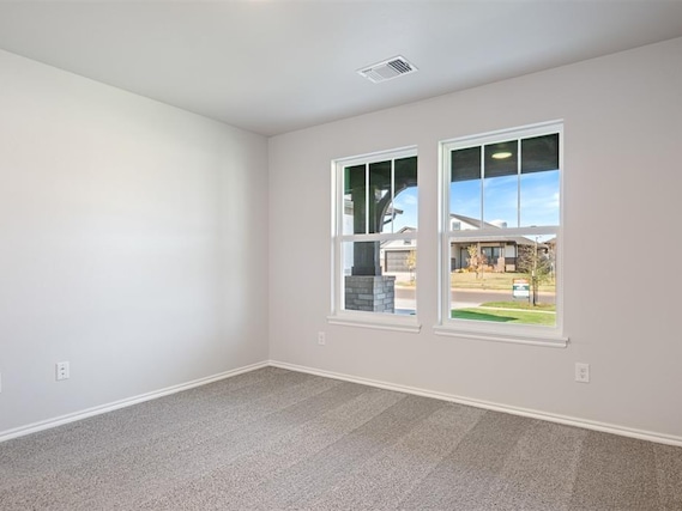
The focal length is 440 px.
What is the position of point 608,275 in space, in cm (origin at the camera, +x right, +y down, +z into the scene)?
(171, 13, 285)

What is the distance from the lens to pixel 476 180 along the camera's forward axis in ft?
11.5

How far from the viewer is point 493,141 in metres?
3.43

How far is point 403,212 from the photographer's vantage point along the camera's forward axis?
3866 mm

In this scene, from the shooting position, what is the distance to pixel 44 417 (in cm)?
287

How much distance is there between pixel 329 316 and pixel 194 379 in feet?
4.35

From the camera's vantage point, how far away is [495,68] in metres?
3.03

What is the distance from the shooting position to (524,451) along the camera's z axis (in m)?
2.53

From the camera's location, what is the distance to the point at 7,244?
8.90 ft

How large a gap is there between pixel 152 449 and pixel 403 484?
145 cm

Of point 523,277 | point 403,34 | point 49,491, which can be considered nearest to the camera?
point 49,491

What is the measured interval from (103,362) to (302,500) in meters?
2.00

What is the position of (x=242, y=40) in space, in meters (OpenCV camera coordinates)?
(-0.59, -1.29, 2.62)

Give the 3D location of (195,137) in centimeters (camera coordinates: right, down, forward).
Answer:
(-130, -106, 391)

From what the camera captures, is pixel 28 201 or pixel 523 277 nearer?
pixel 28 201

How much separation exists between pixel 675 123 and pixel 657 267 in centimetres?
86

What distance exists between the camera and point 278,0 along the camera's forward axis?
223cm

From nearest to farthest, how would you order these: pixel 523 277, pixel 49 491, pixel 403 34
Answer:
pixel 49 491 < pixel 403 34 < pixel 523 277

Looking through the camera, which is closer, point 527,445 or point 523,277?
point 527,445

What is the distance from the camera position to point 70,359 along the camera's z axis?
301 centimetres

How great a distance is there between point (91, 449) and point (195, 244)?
1.85 m

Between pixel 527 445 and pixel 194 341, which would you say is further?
pixel 194 341

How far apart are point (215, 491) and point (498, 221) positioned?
104 inches
